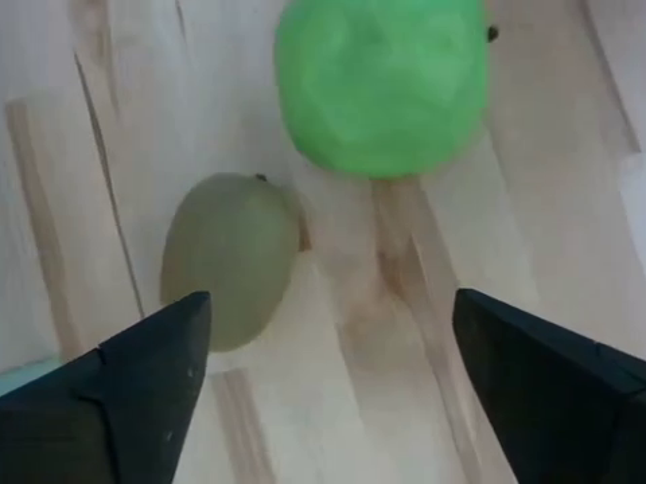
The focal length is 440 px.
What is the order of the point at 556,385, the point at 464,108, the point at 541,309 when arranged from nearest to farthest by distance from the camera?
1. the point at 556,385
2. the point at 464,108
3. the point at 541,309

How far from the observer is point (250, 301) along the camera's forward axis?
0.169 m

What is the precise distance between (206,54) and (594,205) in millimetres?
188

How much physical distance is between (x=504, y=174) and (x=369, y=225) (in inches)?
2.47

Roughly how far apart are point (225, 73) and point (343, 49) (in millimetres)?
93

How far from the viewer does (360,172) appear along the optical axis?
15.5 cm

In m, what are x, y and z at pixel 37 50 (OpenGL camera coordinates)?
(-0.144, 0.097, -0.211)

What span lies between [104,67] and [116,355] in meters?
0.189

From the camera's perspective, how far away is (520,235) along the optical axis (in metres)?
0.195

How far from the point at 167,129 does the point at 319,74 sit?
0.331ft

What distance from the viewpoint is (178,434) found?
83 millimetres

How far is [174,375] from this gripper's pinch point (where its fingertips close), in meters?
0.045

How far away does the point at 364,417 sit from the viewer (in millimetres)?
197

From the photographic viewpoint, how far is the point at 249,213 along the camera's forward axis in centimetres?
16.7

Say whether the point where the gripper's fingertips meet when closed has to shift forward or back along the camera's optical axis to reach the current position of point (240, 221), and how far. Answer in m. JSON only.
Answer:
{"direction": "forward", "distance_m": 0.055}

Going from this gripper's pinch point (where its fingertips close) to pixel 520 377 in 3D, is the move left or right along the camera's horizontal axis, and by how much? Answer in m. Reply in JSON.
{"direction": "right", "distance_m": 0.032}

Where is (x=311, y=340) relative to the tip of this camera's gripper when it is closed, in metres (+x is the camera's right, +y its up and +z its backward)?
(-0.011, -0.027, -0.089)

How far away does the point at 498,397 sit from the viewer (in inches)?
3.60

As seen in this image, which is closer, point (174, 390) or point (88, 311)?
point (174, 390)

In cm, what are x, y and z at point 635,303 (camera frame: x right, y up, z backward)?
(13.2, -2.6, -19.1)

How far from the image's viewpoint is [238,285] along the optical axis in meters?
0.165

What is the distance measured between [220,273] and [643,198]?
180 mm

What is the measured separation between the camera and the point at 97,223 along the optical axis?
207 millimetres

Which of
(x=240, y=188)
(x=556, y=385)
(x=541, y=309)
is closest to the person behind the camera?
(x=556, y=385)

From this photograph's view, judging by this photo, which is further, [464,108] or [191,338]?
[464,108]

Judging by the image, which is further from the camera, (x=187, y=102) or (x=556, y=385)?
(x=187, y=102)

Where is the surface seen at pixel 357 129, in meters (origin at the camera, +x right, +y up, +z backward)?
(0.010, 0.035, -0.138)
